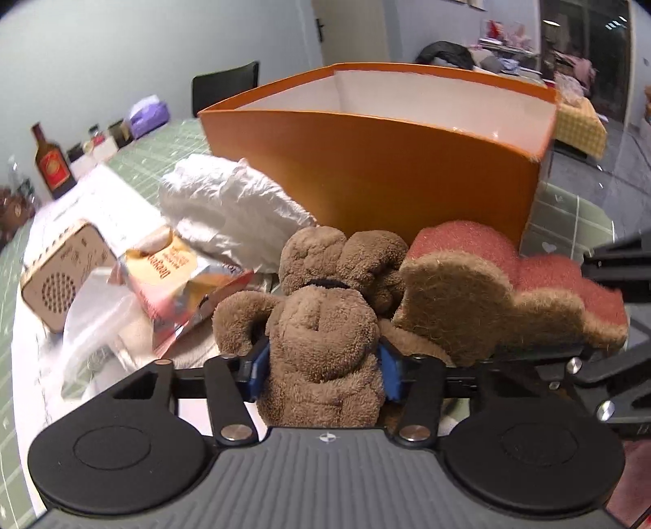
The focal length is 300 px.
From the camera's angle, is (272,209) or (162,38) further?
(162,38)

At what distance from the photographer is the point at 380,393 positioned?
11.5 centimetres

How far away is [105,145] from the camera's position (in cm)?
74.8

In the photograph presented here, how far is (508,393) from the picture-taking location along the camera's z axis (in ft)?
0.247

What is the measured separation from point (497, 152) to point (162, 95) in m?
1.213

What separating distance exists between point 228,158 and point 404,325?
0.219 m

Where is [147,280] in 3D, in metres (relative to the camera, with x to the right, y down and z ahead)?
(-0.121, 0.006, 0.181)

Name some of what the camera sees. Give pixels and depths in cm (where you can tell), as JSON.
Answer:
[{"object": "small wooden radio", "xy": [61, 277]}, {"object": "crumpled white plastic bag", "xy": [228, 204], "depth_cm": 19.1}, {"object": "open orange box", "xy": [387, 163], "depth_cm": 15.3}, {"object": "snack packet", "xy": [179, 277], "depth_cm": 18.7}, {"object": "brown plush toy", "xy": [326, 326], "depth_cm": 12.5}]

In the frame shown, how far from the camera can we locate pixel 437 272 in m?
0.116

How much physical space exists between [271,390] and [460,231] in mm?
105

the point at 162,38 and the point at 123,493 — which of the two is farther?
the point at 162,38

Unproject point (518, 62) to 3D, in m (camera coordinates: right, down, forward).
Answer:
(2.611, -2.854, 2.763)

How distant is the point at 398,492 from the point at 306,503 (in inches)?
0.62

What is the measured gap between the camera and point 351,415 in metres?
0.109

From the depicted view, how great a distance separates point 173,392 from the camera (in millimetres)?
80

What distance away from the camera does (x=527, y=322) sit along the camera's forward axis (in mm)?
106

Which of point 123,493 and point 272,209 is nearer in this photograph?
point 123,493

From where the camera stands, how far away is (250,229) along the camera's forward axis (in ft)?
0.655
